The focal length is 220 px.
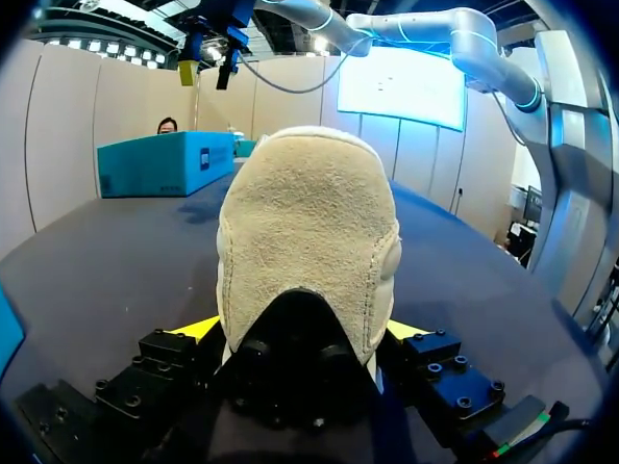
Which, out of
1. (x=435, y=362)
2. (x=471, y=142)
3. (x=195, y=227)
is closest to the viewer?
(x=435, y=362)

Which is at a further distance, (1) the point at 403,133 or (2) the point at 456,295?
(1) the point at 403,133

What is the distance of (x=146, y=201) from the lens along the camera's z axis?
1.231 feet

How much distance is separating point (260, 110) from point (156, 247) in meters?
2.435

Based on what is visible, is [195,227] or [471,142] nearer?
[195,227]

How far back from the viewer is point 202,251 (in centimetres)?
22.2

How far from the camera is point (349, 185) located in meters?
0.070

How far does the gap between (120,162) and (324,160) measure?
557mm

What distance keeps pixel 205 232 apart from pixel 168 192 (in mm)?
235

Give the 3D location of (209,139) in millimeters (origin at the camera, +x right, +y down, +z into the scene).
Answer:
(-253, -239, 489)

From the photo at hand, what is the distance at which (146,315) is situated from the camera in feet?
0.406

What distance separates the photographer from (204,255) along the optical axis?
21.6 centimetres

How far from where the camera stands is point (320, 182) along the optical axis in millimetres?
69

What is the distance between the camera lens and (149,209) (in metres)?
0.329

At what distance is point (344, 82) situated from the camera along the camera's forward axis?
1.541 metres

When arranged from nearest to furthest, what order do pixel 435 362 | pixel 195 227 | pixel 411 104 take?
pixel 435 362
pixel 195 227
pixel 411 104

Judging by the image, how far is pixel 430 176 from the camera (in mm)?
1973

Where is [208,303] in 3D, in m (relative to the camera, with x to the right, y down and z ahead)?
(-0.078, 0.055, 0.152)

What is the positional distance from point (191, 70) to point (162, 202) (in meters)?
0.274

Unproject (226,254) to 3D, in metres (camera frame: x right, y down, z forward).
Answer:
(-0.029, 0.008, 0.072)

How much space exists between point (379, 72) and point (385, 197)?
6.256 feet

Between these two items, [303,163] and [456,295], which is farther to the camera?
[456,295]
